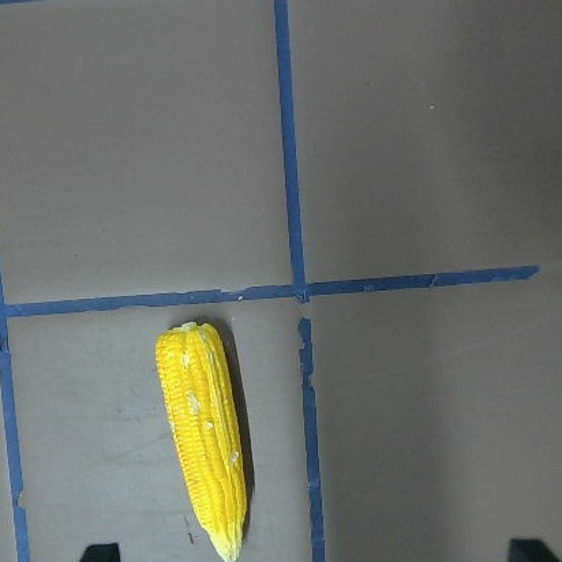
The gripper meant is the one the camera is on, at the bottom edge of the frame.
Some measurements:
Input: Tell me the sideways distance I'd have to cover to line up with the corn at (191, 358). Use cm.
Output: 6.4 cm to the left
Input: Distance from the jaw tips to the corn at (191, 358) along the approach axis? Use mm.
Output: 298 mm
